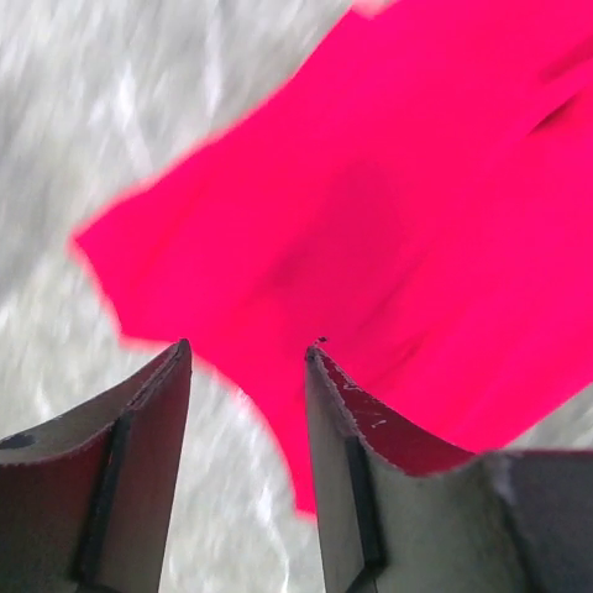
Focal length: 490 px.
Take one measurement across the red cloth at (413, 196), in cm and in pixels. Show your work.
True span ~ 22.7 cm
Edges: (314, 53), (558, 404)
Span in pixels = sqrt((558 - 314)**2 + (404 - 53)**2) = 427 px
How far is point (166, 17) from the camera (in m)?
0.232
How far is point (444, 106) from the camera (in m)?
0.231
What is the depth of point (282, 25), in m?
0.232
